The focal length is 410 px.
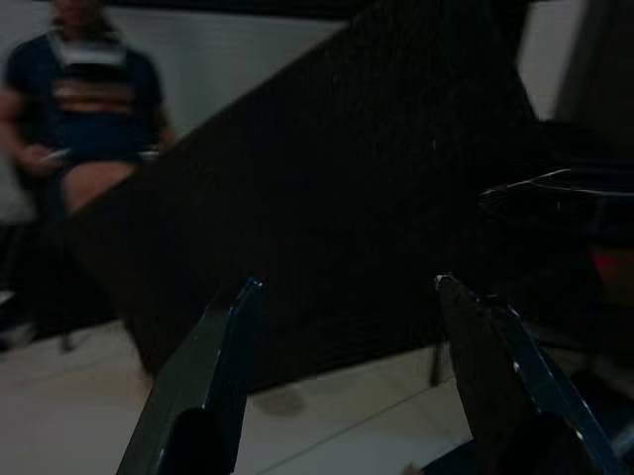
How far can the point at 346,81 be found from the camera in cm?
18.7

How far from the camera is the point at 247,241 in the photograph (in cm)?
23.6

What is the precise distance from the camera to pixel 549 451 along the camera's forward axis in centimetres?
6.6

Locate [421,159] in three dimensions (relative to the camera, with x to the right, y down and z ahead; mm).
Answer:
(46, -34, 187)

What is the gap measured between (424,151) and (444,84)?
3.0cm

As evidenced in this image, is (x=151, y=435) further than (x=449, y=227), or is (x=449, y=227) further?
(x=449, y=227)

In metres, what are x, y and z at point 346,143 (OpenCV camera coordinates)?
(0.012, -0.044, 0.198)

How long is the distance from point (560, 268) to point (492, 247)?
28 mm

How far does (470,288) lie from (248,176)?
15.6 cm

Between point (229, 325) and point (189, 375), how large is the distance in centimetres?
1.4

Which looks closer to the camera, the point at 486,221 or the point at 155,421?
the point at 155,421

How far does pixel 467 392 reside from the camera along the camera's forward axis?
0.291ft

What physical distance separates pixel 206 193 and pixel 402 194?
0.375 feet

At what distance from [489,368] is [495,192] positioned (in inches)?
4.60

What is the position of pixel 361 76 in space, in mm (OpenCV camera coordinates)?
(18, -72, 184)

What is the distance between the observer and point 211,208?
240 mm

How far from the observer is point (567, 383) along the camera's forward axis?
0.229ft

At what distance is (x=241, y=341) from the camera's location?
85 millimetres

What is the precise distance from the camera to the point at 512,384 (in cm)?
7.1

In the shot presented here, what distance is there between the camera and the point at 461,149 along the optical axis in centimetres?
17.9

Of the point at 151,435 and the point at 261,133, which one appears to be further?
the point at 261,133

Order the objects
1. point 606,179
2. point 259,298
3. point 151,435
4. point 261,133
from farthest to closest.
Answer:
1. point 261,133
2. point 606,179
3. point 259,298
4. point 151,435

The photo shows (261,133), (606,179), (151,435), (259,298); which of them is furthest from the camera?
(261,133)
